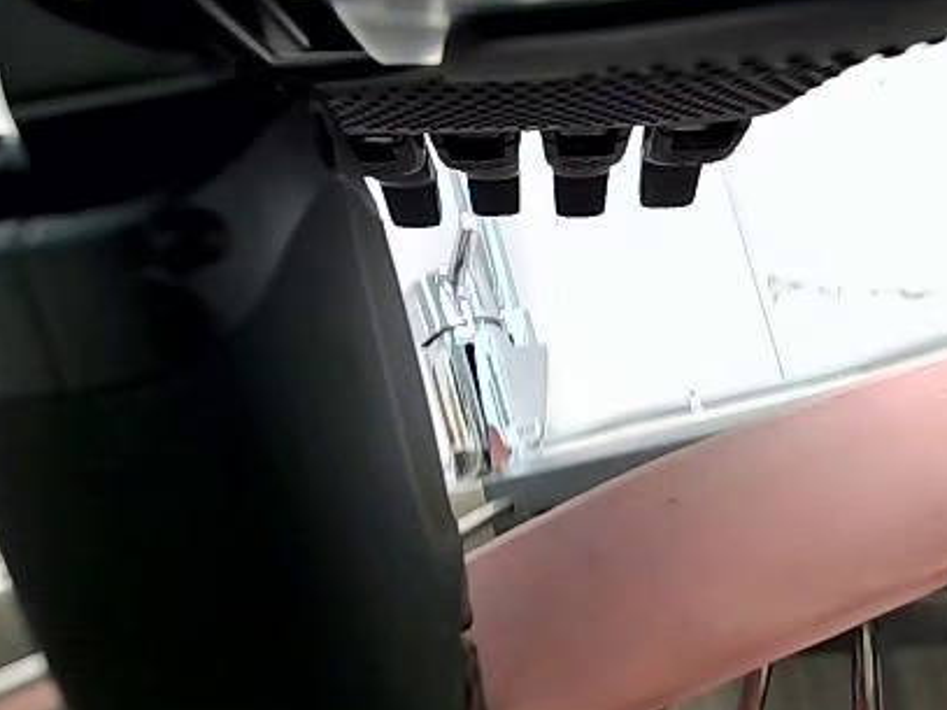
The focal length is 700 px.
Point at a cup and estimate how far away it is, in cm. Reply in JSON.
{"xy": [773, 536], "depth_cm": 11.7}
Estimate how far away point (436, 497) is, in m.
0.074
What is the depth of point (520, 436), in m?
0.454
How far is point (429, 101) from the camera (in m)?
0.072
